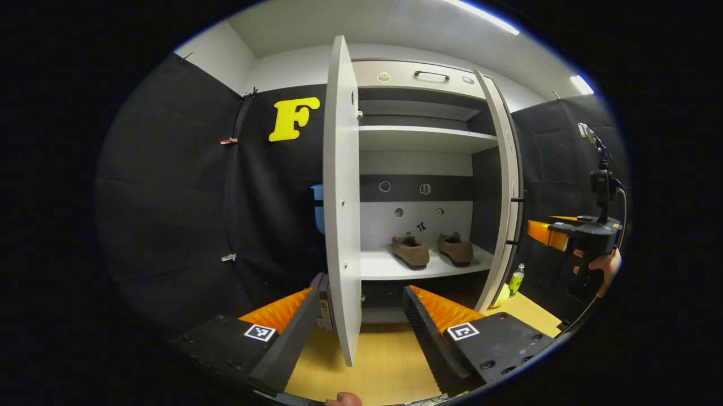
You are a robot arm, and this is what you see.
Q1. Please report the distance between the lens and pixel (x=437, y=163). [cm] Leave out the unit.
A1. 68.0

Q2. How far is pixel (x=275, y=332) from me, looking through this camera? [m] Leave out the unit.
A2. 0.063

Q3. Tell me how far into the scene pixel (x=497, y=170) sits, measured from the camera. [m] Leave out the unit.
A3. 0.481

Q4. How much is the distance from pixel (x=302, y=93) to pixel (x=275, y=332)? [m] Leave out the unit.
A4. 1.237

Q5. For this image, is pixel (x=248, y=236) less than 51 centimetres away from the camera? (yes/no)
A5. no

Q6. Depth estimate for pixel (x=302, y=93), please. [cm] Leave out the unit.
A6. 87.7

